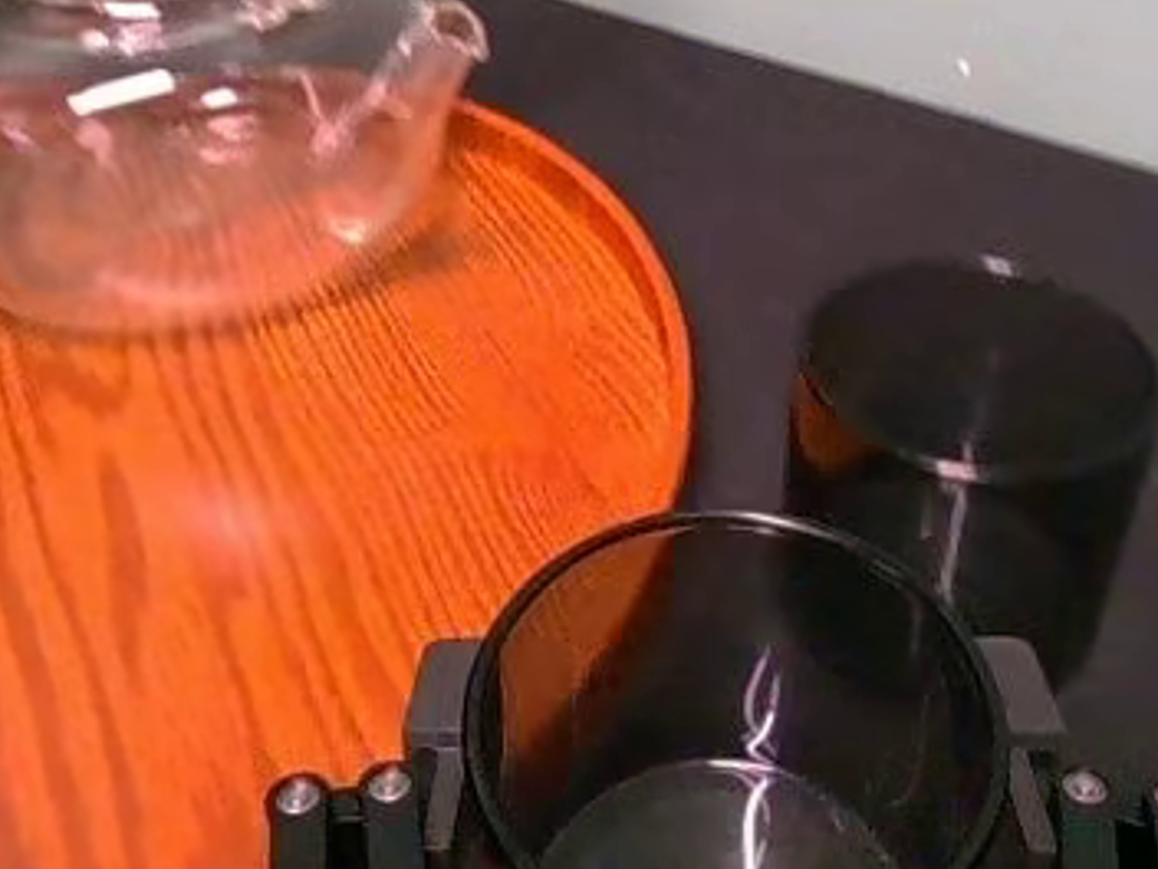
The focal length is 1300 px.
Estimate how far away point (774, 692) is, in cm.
19.1
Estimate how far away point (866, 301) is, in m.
0.249
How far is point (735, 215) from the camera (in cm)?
38.0
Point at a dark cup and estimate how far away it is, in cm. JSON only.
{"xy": [978, 406], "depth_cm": 26.2}
